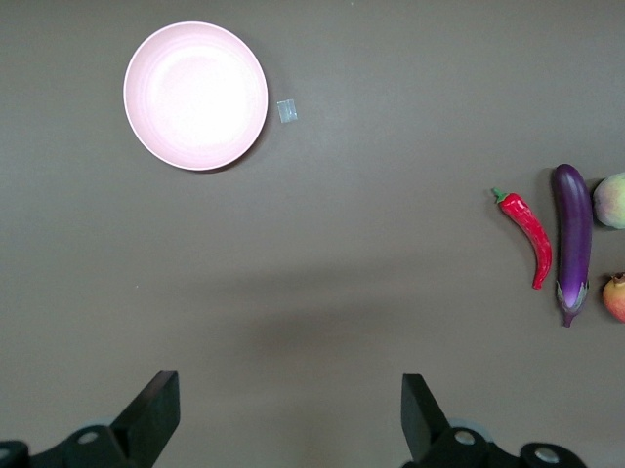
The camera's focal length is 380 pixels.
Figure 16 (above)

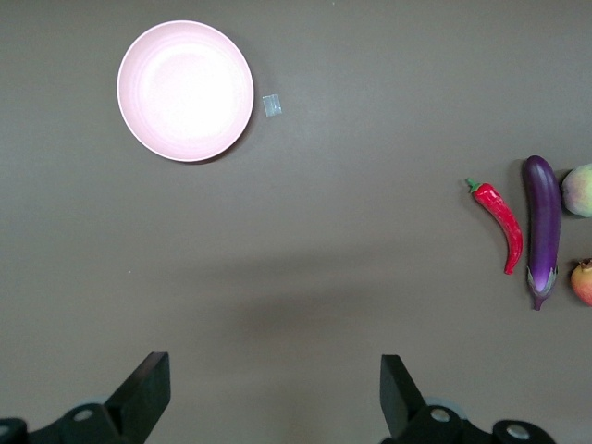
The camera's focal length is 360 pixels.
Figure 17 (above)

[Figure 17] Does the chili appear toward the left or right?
right
